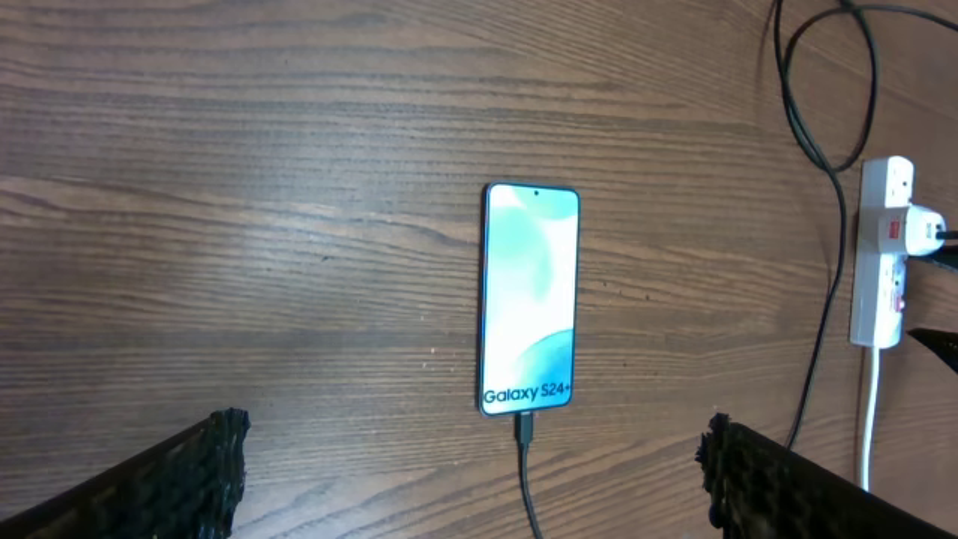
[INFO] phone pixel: (x=527, y=297)
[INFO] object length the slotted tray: Slotted tray not found.
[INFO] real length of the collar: Collar not visible.
